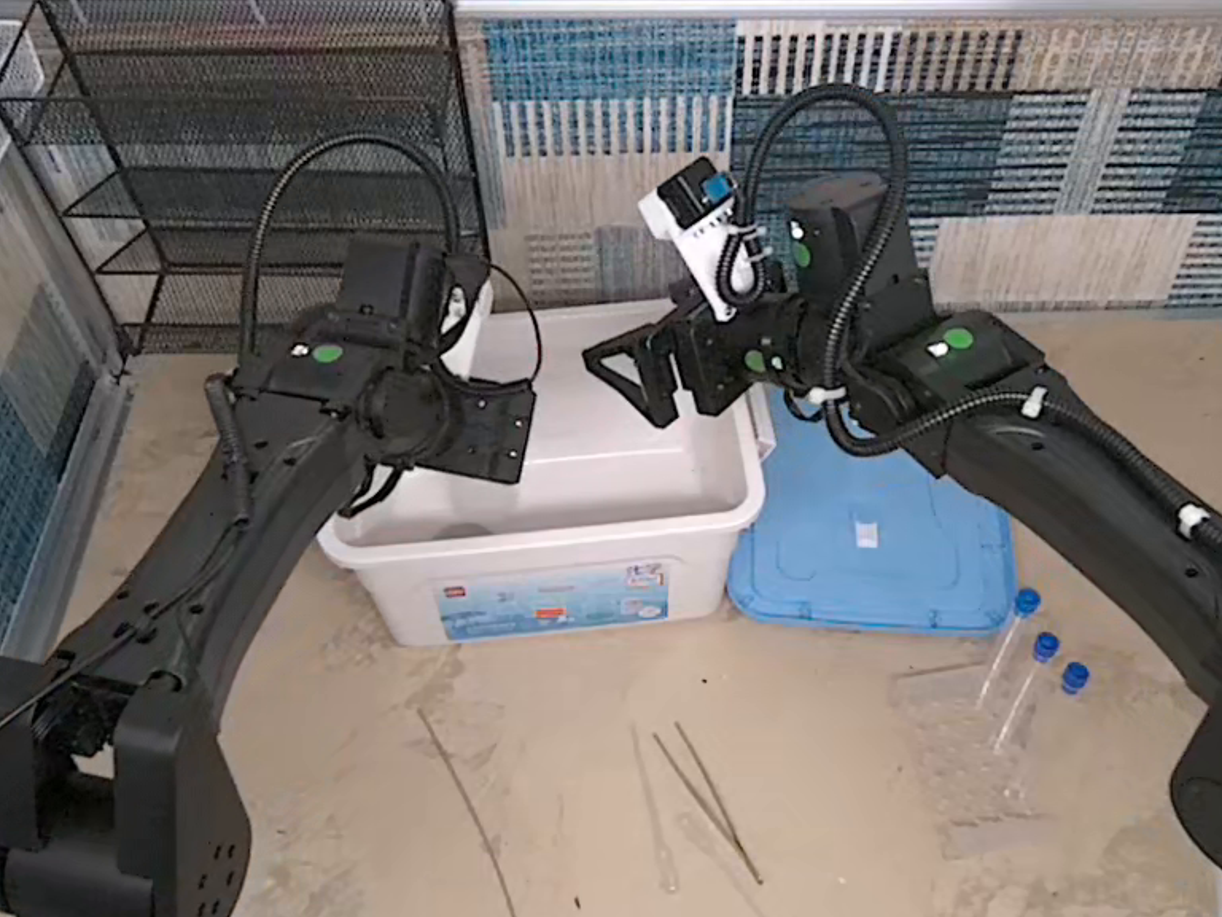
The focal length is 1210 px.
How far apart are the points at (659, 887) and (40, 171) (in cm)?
83.2
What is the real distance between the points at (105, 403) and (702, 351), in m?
0.765
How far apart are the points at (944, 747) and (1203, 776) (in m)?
0.388
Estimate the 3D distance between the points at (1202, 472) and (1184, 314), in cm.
22.3
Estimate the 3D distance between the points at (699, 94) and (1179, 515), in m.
0.673
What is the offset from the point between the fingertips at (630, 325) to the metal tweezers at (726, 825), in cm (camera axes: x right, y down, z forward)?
7.0, 36.6, 6.8
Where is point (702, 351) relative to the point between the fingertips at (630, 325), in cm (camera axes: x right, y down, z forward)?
4.5, 2.5, -9.7
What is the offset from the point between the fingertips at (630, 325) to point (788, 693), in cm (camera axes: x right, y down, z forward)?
12.5, 28.2, 13.8
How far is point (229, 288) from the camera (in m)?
1.225
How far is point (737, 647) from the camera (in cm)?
99.9
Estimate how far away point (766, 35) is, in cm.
103.8
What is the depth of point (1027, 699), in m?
0.878
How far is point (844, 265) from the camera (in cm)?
66.5
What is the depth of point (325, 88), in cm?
105.2
